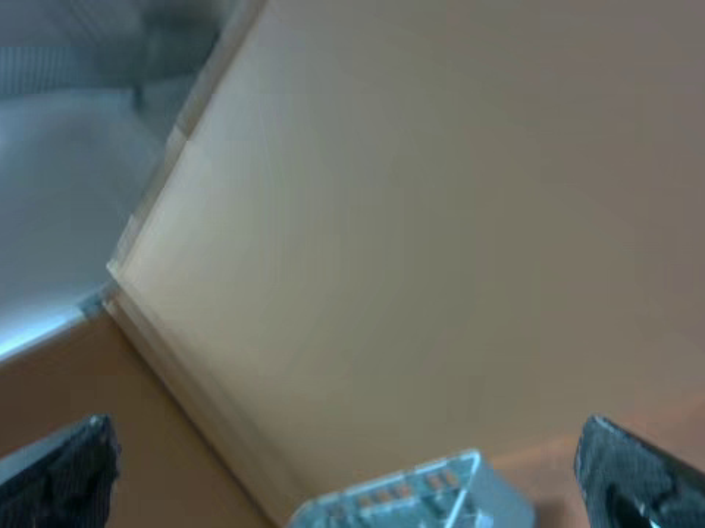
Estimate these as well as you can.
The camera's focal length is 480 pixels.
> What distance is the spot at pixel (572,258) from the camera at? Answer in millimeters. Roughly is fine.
588
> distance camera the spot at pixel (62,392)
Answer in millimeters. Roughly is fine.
1003
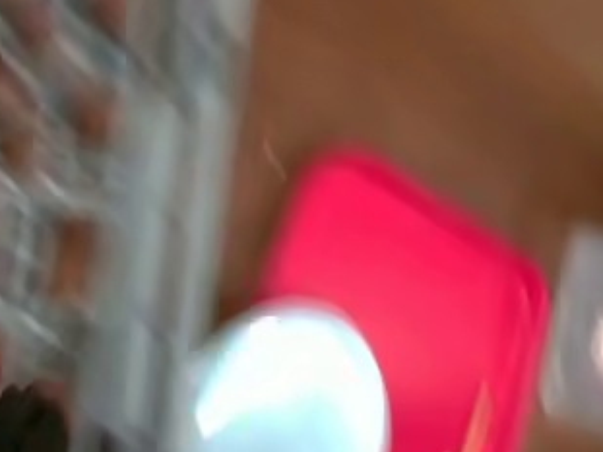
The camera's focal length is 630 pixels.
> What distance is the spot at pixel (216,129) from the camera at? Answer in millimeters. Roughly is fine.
374
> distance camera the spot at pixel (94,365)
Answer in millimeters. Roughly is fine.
337
